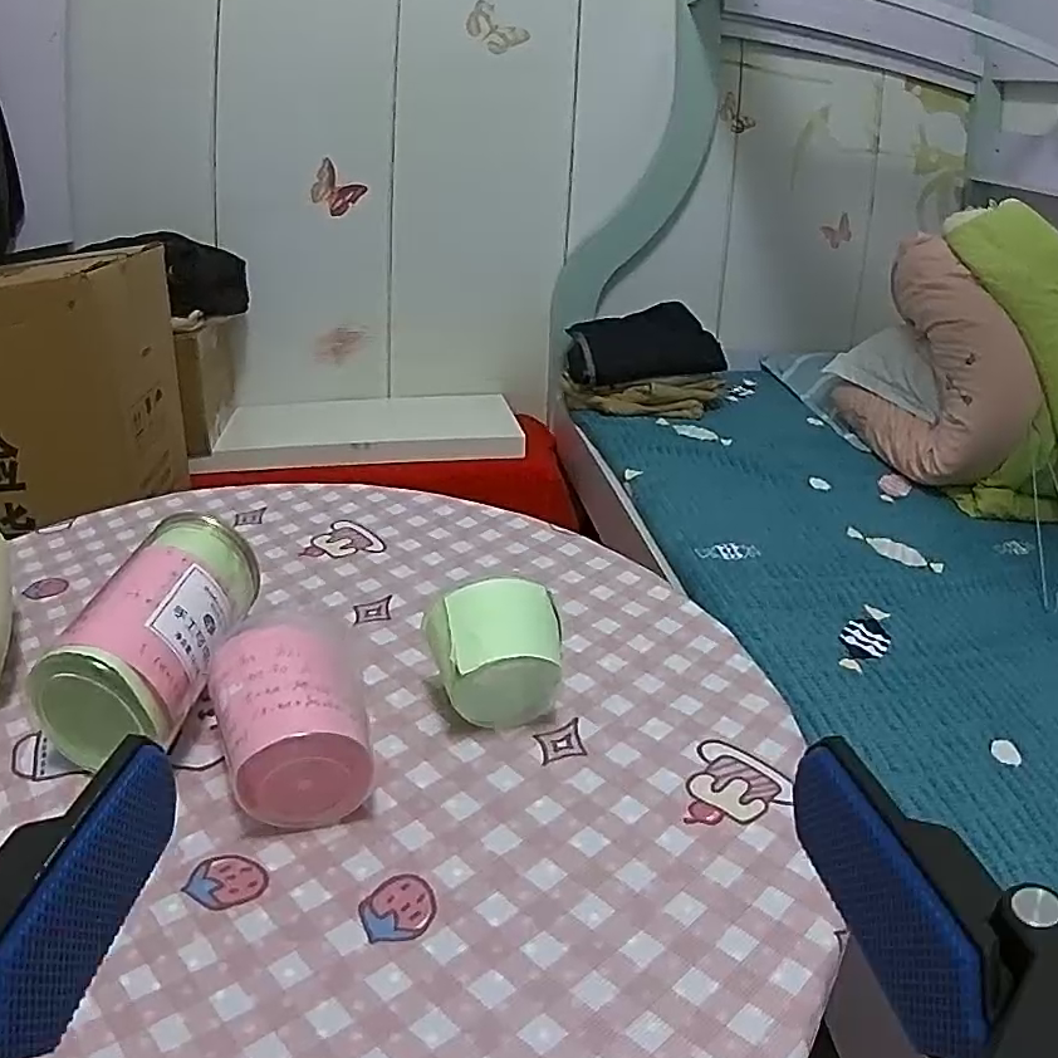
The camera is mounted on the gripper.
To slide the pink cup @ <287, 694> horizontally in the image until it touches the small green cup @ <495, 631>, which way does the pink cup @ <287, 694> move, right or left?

Right

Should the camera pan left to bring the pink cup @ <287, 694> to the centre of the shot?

Yes

